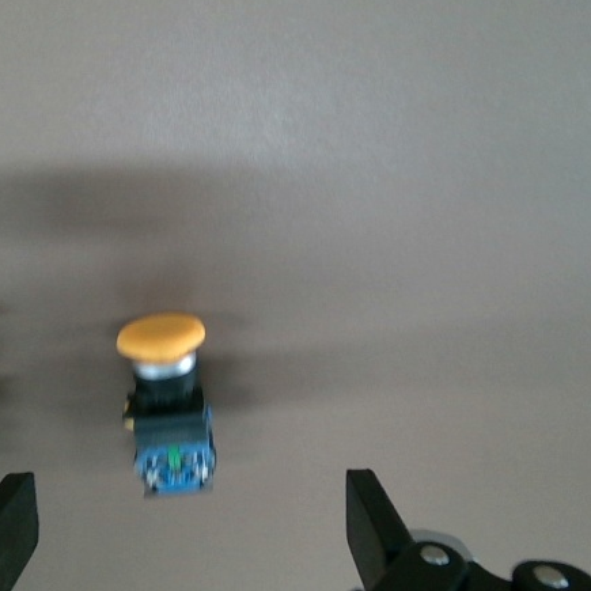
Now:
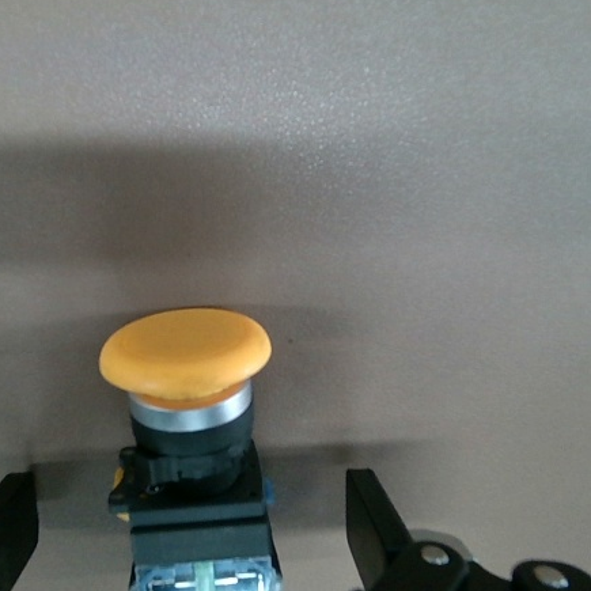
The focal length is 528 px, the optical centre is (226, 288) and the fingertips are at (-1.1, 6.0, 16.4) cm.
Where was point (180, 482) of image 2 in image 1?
[159, 405]
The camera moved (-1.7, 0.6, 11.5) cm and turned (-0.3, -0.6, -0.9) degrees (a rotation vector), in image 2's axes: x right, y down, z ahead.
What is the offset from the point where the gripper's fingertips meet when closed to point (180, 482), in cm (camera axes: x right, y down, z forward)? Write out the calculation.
Match in image 1: (159, 405)
Lens distortion: small
Corrected for the turn = (159, 405) rotated by (0.3, 0.6, 0.9) degrees = (163, 401)
Parallax in y = 401 − 482 = -81 px
Pixels from centre = 401 − 288 = 113 px
Depth = (focal length × move down − pixels from centre × move ahead) ÷ parallax = (528 × 0.6 − 113 × 11.5) ÷ (-81) = (316.8 − 1299.5) ÷ (-81) = -982.7 ÷ (-81) = 12.1 cm
Right of the camera = (x − centre x) × depth ÷ focal length = (180 − 226) × 12.1 ÷ 528 = -1.1 cm
Down from the camera = (y − centre y) × depth ÷ focal length = (482 − 288) × 12.1 ÷ 528 = 4.4 cm
Offset = (right, down, depth) − fingertips = (-1.1, 4.4, 12.1) − (-1.1, 6.0, 16.4) = (0.0, -1.6, -4.3) cm
If I closed now, would that point be between the fingertips? no
